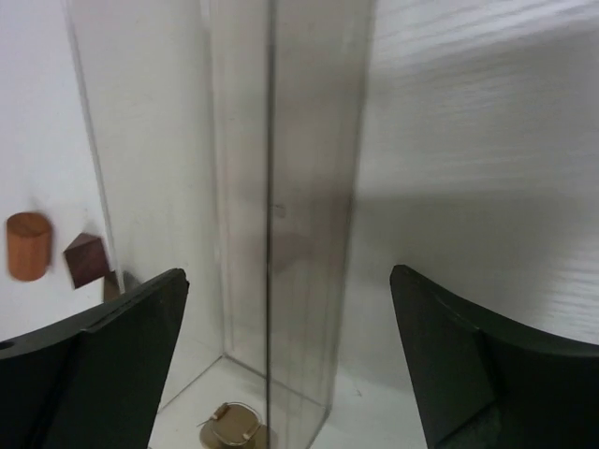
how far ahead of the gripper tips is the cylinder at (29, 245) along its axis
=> About 0.100 m.
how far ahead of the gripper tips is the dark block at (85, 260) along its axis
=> About 0.072 m.
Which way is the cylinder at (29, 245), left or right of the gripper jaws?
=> Left.
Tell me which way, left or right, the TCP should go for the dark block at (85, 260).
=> Left.
